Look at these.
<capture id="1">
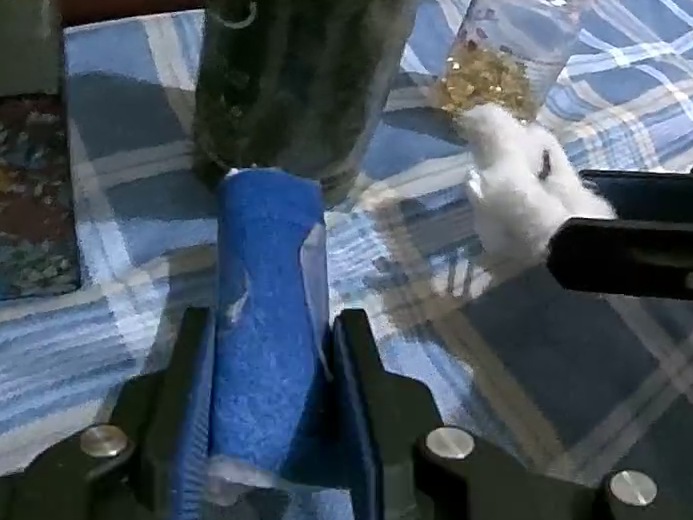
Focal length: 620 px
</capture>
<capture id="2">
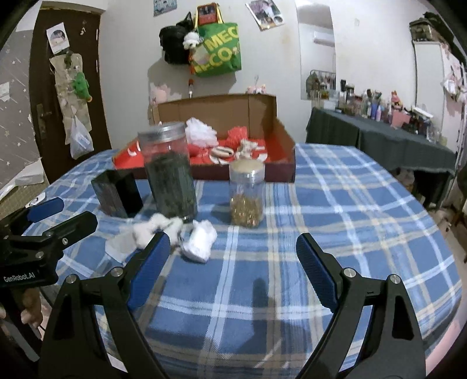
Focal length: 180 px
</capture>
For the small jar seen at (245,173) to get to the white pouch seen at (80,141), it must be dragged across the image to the left.
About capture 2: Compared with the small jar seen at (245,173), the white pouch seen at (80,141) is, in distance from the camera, farther.
